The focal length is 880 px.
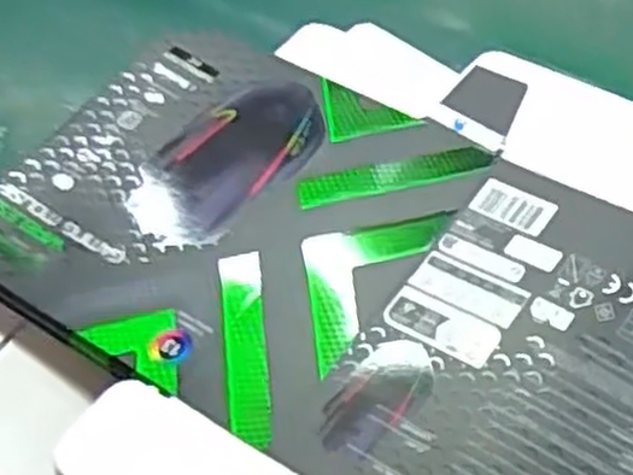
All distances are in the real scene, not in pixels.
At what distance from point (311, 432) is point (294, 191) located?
13.2 cm

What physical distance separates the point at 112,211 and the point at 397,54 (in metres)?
0.192

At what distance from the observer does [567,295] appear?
0.377 meters

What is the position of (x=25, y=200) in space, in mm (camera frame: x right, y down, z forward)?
(-136, -16, 496)

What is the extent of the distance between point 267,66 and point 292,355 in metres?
0.185

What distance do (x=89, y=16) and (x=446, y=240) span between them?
311 millimetres

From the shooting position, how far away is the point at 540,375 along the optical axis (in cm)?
36.1

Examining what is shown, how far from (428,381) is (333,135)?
0.158 meters

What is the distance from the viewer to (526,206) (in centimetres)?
41.6

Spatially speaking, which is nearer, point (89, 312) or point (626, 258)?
point (626, 258)

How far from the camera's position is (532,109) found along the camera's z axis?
18.25 inches

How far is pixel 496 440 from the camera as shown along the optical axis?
353 mm

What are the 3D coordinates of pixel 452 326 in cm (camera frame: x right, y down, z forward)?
(6.1, 4.0, 38.8)

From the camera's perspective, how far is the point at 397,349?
39.3cm

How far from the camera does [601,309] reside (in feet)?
1.217

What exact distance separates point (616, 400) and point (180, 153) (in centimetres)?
26.4

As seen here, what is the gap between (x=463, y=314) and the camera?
39.0 cm

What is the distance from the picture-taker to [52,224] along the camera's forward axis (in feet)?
1.592

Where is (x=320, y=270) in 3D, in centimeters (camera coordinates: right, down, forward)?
(0.5, 1.6, 42.4)
